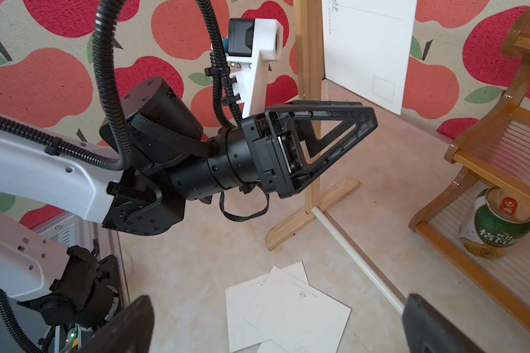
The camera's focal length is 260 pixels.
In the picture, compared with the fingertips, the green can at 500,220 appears higher.
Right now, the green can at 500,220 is 36.9 cm from the gripper tips.
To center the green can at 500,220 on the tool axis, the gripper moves 28.4 cm right and 11.9 cm down.
